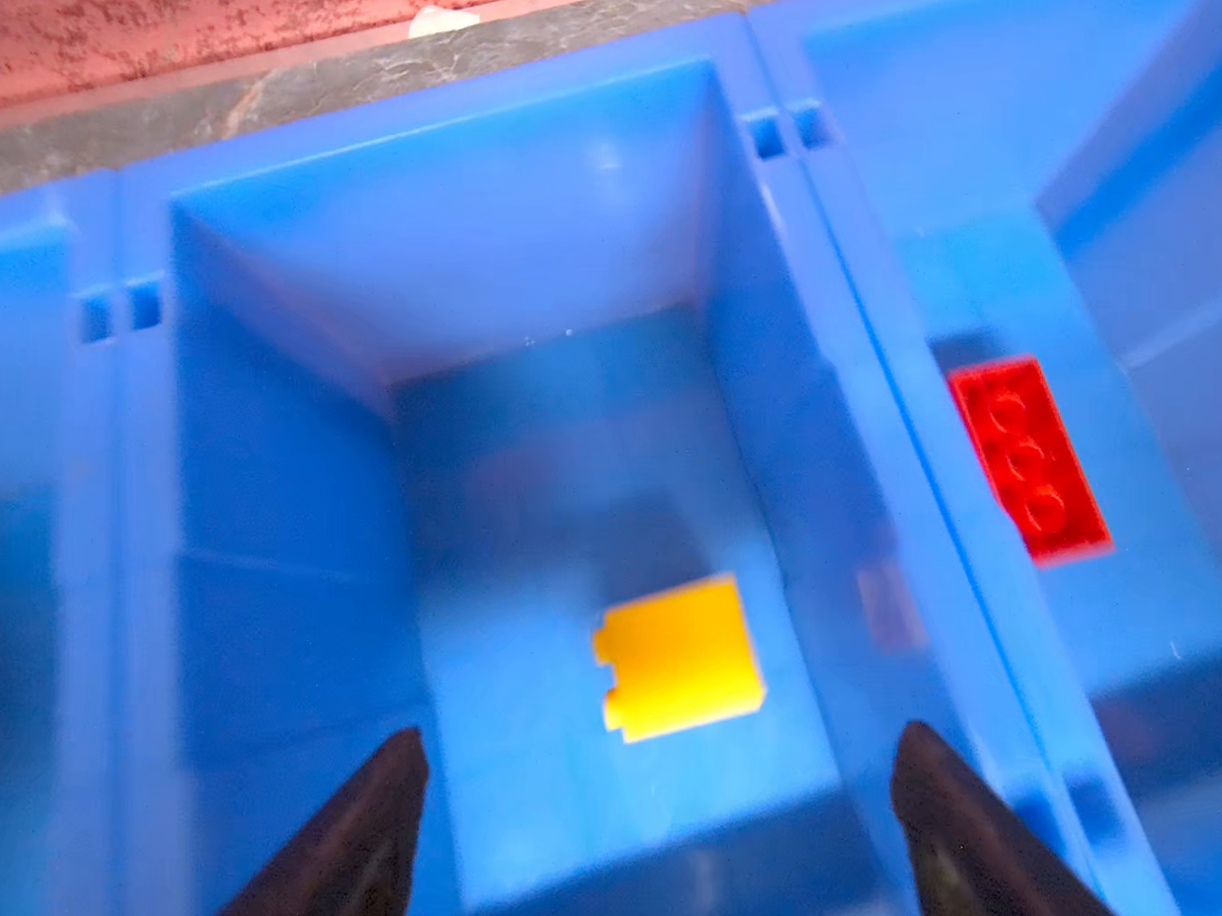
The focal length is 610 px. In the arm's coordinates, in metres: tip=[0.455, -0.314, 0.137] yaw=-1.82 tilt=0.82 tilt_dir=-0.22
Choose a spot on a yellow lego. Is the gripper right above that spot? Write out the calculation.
Yellow lego: pixel (680, 668)
Spot straight below the gripper: (662, 710)
Gap right in the picture ≈ 0.007 m
Gap up in the picture ≈ 0.011 m
Picture right, in the arm's axes = (cos(yaw), sin(yaw)) = (cos(-1.82), sin(-1.82)) = (-0.247, -0.969)
Picture up, in the arm's axes = (-sin(yaw), cos(yaw)) = (0.969, -0.247)
Move = gap right × picture right + gap up × picture up = 0.007 × (-0.247, -0.969) + 0.011 × (0.969, -0.247) = (0.009, -0.009) m
Target = tip + move = (0.455, -0.314) + (0.009, -0.009) = (0.464, -0.323) m
Length of the move = √(0.009² + (-0.009)²) = 0.013 m
Lined up (within 0.02 m)? 0.013 < 0.02, so yes
